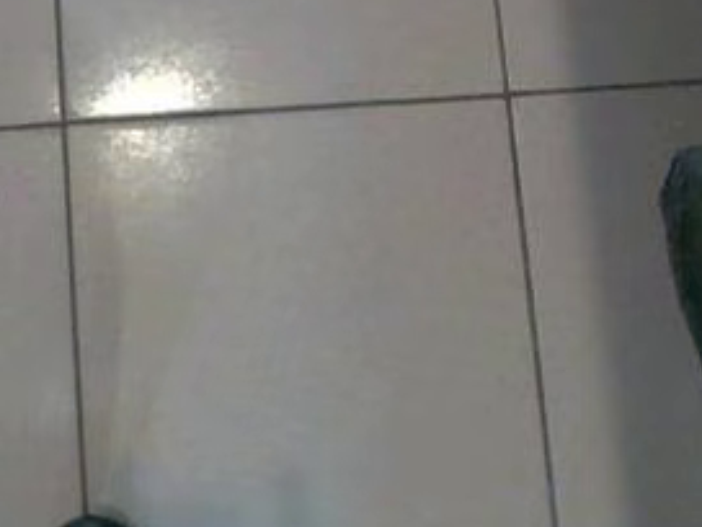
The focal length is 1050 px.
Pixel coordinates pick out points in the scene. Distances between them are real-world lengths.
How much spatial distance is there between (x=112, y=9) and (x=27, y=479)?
0.987ft

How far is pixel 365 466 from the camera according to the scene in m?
0.690

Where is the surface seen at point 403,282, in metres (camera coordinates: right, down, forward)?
(0.033, 0.010, 0.698)

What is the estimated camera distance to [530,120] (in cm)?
72.1

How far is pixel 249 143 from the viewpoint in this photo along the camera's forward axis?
2.233 ft

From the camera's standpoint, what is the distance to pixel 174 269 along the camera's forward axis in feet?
2.195

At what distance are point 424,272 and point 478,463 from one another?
0.124 m

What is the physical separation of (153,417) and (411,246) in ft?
0.647

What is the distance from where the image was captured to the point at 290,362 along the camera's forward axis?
2.238 ft

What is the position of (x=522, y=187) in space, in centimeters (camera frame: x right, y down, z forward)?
(11.3, -5.3, 71.8)

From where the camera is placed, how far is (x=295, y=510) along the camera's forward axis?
0.681 metres

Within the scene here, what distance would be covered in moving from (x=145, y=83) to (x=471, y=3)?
229 mm

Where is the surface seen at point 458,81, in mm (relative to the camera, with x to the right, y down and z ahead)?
(72, -124, 712)

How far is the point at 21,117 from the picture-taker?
654mm

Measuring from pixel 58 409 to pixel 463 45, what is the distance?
356 mm

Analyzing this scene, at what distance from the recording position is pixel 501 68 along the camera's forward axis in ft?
2.361

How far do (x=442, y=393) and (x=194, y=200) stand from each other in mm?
201

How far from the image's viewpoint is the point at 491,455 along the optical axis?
70.6 cm
